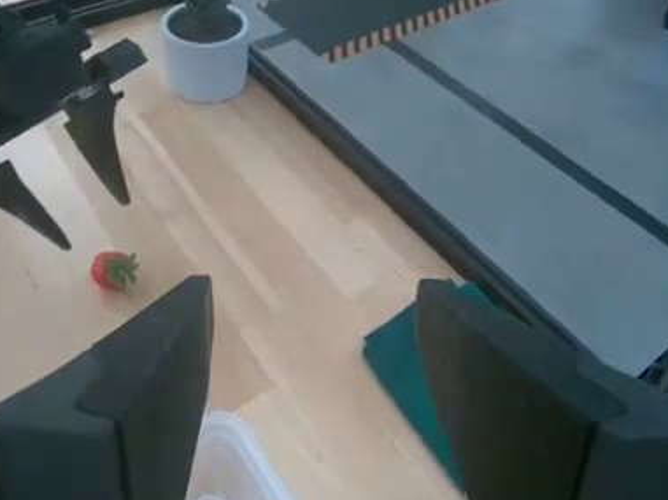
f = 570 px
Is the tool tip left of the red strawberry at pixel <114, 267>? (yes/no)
no
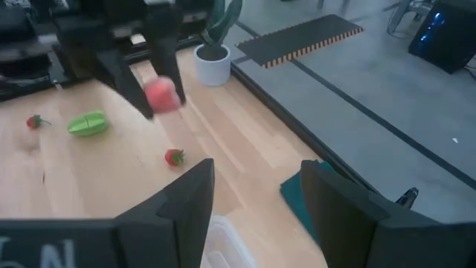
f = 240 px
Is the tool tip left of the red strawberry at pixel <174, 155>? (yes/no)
no
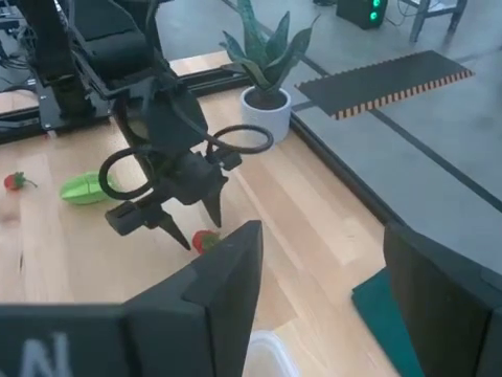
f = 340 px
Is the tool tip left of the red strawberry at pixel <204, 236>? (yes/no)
no
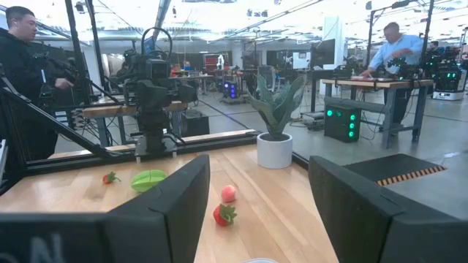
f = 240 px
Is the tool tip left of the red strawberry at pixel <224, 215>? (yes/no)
no
